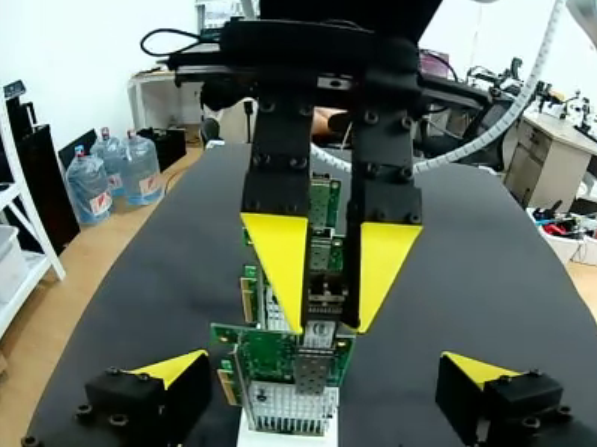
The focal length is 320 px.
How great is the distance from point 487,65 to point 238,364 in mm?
3263

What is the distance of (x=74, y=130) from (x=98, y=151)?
330mm

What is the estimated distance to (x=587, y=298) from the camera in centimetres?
123.3

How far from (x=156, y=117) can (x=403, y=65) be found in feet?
10.409

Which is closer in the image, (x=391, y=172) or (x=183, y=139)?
(x=391, y=172)

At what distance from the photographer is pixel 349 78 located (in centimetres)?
11.9

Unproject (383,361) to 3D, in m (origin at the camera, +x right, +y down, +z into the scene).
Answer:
(0.081, 0.133, 0.277)

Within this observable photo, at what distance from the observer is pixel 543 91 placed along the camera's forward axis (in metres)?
1.500

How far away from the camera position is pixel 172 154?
2.401 meters

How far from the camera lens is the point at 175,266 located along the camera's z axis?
14.95 inches

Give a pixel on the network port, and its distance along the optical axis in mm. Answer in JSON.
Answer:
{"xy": [311, 374], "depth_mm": 137}

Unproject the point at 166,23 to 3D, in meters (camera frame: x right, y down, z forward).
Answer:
(-1.332, -1.987, 2.459)

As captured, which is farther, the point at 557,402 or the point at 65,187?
the point at 65,187

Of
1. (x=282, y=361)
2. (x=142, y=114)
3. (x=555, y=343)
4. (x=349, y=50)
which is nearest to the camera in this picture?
(x=349, y=50)

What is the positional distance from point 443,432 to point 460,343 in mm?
108

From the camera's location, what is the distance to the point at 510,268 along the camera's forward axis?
15.22 inches

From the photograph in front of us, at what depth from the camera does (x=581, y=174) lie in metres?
1.408

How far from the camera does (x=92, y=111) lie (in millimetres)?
1918
